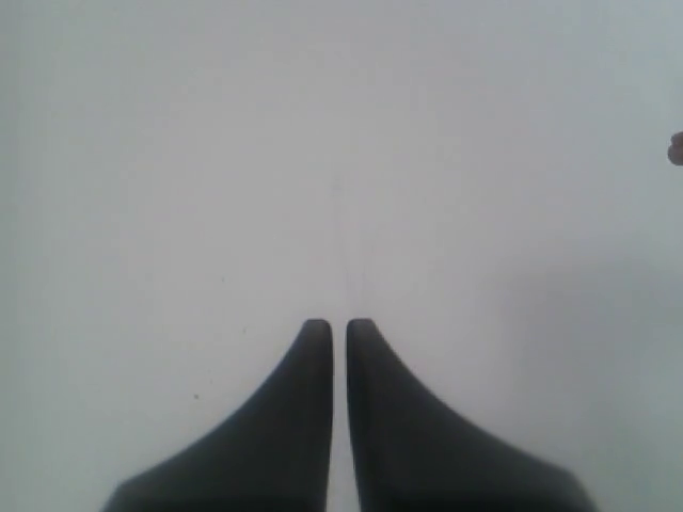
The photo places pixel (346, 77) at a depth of 308 millimetres.
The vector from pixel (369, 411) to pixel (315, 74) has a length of 265 millimetres.
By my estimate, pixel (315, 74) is 310 millimetres from the camera.
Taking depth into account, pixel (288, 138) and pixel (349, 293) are 97 millimetres apart.
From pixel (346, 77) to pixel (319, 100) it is 21 millimetres.
